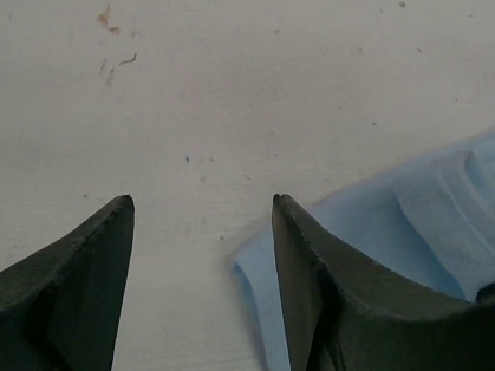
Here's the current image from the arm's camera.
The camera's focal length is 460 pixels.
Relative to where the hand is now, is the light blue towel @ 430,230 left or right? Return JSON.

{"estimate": "right"}

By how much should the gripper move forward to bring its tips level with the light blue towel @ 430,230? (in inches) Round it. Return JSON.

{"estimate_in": 4}

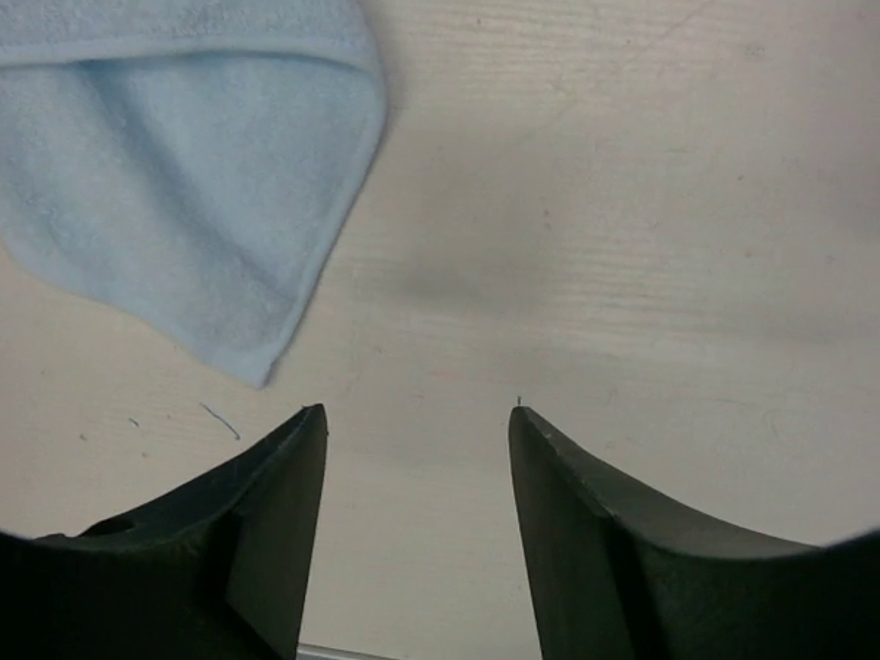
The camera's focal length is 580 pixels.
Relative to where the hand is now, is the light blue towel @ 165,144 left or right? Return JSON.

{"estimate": "left"}

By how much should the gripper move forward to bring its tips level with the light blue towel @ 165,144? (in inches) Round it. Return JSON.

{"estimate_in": 5}

